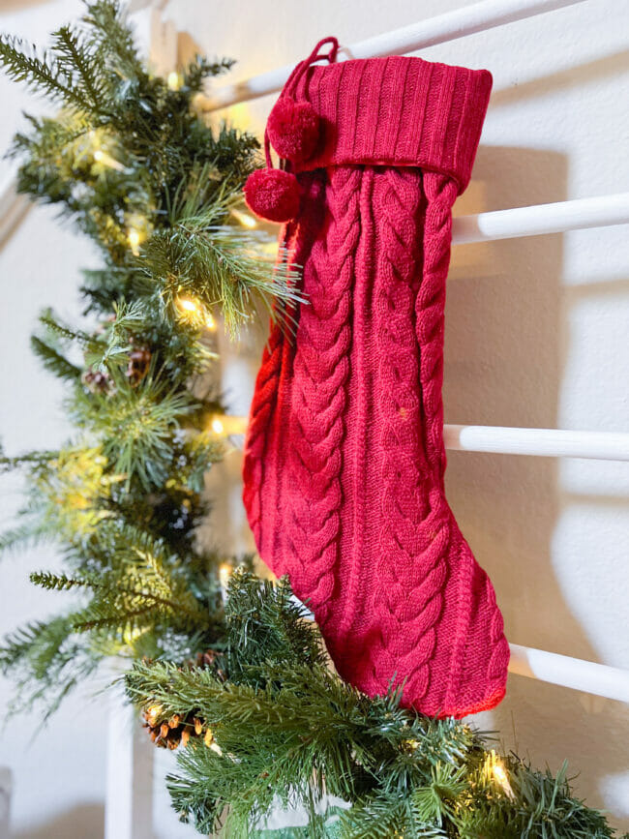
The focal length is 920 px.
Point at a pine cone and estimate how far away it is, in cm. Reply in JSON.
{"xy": [177, 723], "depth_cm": 62.8}
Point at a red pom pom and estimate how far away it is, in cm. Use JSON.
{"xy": [293, 129], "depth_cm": 61.6}
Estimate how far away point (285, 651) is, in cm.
60.1
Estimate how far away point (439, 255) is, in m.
0.611
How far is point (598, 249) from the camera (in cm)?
63.5
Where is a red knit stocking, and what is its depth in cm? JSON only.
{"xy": [374, 402], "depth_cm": 63.0}
